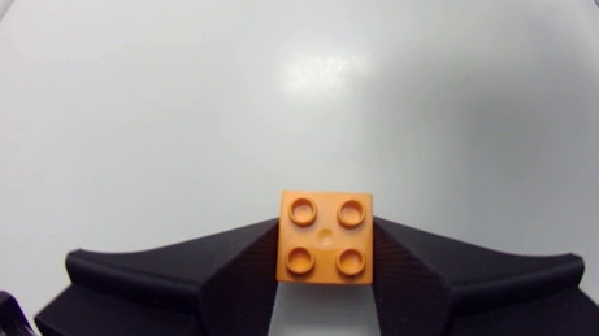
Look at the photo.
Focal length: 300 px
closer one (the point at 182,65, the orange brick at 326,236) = orange brick at 326,236
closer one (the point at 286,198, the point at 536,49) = point at 286,198
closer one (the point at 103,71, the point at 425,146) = point at 425,146
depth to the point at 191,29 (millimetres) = 165
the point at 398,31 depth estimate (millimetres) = 151
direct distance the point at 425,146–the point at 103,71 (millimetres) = 206
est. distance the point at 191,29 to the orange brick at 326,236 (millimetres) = 151
